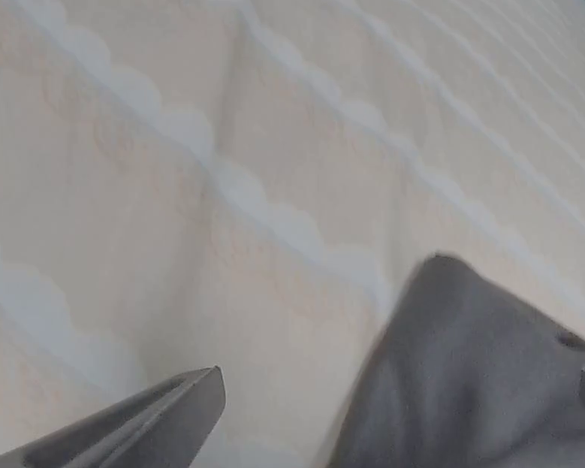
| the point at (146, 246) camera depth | 12.8 cm |
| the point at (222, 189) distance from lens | 14.6 cm |
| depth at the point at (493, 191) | 21.1 cm |
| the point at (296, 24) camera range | 19.9 cm |
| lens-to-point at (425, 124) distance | 21.0 cm |
